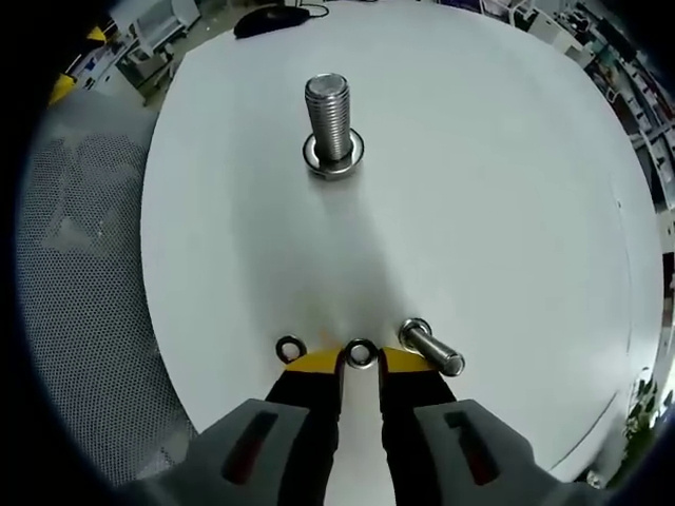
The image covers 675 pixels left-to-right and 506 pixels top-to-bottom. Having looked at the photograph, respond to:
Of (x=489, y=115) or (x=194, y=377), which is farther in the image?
(x=489, y=115)

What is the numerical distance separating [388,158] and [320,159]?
0.047 m

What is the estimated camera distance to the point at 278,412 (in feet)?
0.170

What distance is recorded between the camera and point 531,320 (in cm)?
12.2

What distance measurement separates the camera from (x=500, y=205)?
13.4 centimetres

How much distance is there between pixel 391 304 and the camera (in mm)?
126

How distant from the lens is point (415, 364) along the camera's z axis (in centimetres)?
8.8

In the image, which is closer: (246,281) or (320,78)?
(320,78)

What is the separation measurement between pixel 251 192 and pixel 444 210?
0.128 metres

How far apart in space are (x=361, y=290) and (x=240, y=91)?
0.211 meters

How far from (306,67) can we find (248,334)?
0.760 ft

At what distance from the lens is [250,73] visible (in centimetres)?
15.8

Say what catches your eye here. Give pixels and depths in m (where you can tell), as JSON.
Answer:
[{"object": "loose bolt", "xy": [432, 350], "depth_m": 0.084}, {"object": "flat metal ring", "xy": [361, 354]}, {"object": "threaded stud", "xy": [329, 105], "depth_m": 0.079}, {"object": "white table", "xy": [506, 211], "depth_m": 0.133}]

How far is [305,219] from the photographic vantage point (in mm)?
133

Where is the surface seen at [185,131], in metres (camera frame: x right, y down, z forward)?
(-0.162, -0.120, 0.149)

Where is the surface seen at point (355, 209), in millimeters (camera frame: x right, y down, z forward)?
(3, -27, 134)

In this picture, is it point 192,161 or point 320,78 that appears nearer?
point 320,78

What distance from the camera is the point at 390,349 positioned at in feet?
0.342
